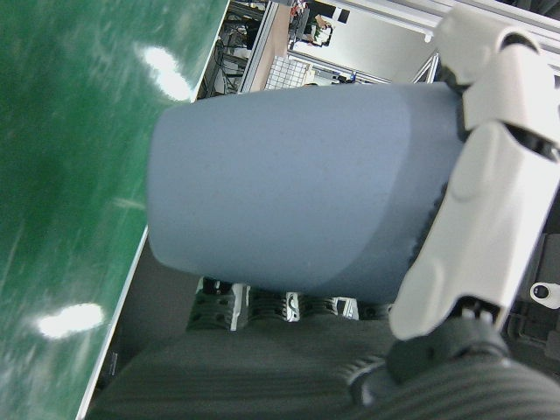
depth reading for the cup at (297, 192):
0.093 m.
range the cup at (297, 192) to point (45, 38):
0.082 m.
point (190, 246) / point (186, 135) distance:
0.029 m.
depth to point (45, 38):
0.110 m.
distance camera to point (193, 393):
0.075 m.
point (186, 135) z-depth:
0.104 m.
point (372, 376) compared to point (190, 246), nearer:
Point (372, 376).
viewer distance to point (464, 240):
0.068 m.
